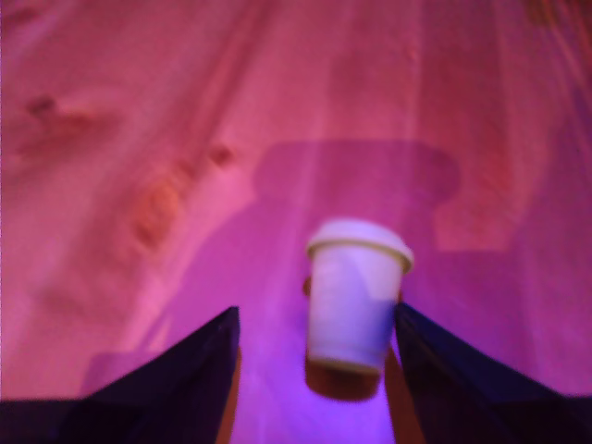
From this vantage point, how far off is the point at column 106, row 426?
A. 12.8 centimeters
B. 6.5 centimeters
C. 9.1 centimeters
B
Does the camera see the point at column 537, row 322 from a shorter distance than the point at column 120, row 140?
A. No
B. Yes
B
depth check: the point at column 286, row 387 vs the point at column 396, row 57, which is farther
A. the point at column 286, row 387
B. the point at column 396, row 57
B
